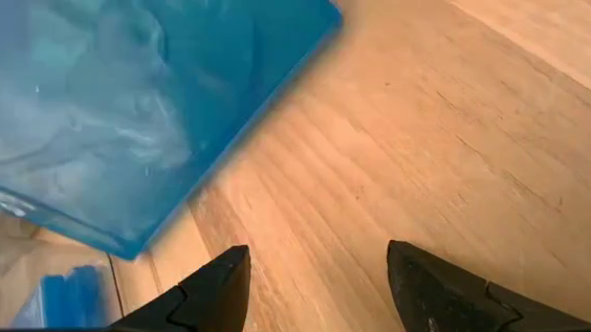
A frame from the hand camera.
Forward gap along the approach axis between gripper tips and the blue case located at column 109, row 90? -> 3.2cm
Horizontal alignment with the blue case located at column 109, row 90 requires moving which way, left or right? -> left
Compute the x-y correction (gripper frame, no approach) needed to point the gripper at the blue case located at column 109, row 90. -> left: 7.5cm, up: 4.8cm
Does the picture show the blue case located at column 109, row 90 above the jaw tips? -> yes
